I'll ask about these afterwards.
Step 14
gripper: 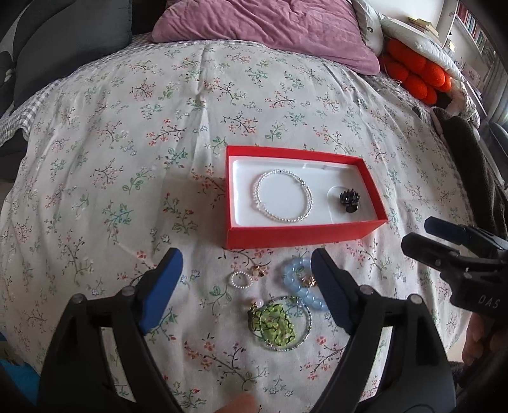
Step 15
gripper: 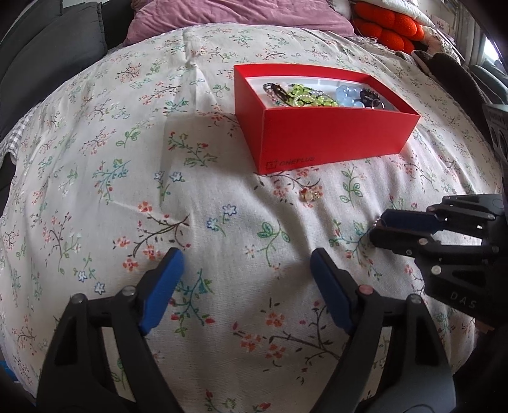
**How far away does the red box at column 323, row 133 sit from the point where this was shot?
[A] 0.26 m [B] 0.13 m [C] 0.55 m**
B

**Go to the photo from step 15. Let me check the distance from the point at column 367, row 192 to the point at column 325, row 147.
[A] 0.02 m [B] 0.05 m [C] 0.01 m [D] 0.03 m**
B

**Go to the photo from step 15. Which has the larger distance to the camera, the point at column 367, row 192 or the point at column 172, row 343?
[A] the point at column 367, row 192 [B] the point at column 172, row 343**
A

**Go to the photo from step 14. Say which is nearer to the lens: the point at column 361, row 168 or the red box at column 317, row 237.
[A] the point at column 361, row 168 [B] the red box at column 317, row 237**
B

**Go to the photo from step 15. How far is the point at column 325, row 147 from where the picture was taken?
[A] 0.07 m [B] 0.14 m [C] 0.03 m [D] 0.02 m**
B

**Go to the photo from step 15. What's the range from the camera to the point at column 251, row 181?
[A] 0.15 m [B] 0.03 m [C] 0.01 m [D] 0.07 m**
A

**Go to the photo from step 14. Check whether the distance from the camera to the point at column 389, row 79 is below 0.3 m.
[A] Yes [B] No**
B

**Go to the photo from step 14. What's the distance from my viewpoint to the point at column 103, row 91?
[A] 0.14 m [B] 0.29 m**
B

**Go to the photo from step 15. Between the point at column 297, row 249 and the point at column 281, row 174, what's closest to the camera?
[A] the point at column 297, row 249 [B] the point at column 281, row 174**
A

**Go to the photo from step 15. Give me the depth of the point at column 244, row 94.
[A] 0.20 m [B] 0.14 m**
B

